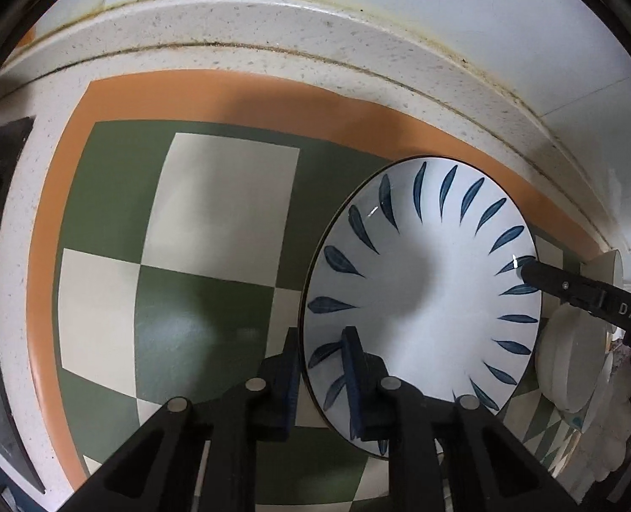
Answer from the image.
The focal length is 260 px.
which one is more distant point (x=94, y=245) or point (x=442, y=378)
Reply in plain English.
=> My answer is point (x=442, y=378).
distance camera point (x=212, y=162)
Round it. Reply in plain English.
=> It's about 13 cm away.
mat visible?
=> Yes.
